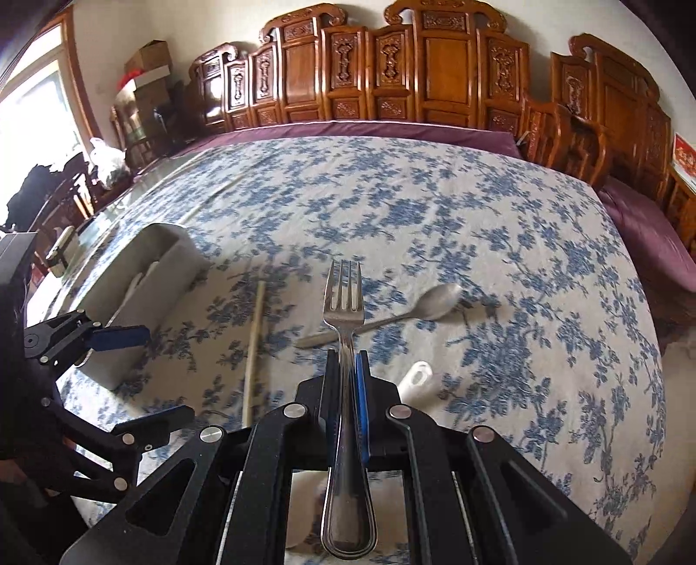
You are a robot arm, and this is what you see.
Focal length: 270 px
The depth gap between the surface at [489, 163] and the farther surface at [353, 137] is 13 centimeters.
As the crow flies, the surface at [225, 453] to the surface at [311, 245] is 25 centimeters.
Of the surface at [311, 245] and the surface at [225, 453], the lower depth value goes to the surface at [225, 453].
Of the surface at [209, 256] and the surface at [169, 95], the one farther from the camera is the surface at [169, 95].
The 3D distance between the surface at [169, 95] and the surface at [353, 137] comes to 190 centimeters.
